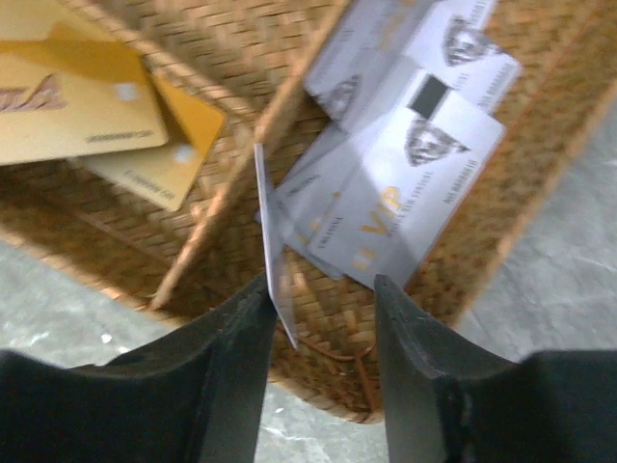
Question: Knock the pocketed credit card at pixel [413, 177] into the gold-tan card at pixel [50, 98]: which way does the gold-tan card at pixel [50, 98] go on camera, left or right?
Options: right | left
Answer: left

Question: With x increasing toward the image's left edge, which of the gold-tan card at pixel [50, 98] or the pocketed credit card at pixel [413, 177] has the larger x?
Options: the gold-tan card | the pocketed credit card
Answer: the gold-tan card

